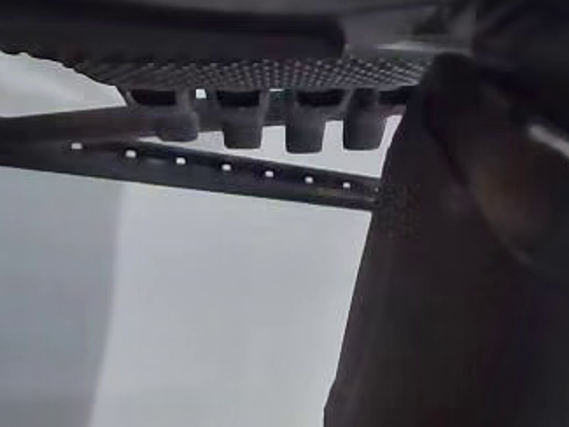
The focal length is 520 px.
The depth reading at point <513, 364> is 5 cm.
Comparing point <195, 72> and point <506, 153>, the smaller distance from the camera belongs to point <506, 153>.
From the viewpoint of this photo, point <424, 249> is 6 cm away.
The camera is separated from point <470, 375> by 6 cm.
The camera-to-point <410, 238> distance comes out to 6 cm.
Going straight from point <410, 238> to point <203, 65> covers 4 cm.
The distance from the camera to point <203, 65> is 7 cm.
